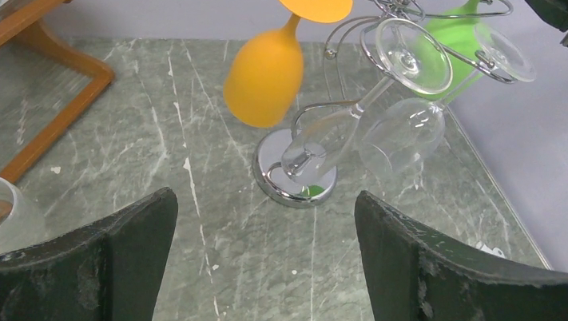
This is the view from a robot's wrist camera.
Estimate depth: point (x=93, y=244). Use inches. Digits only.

3.4

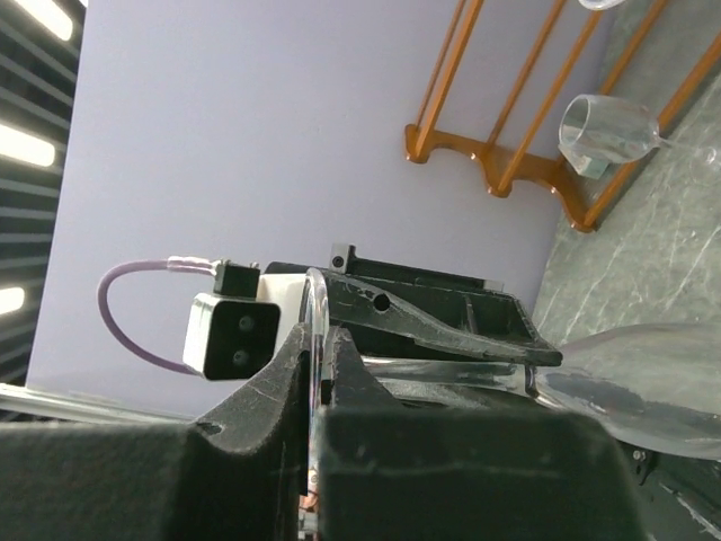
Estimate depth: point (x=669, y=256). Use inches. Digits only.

23.9

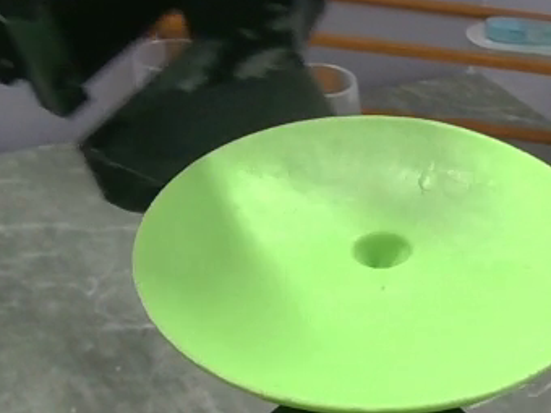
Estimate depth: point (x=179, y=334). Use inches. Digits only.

3.8

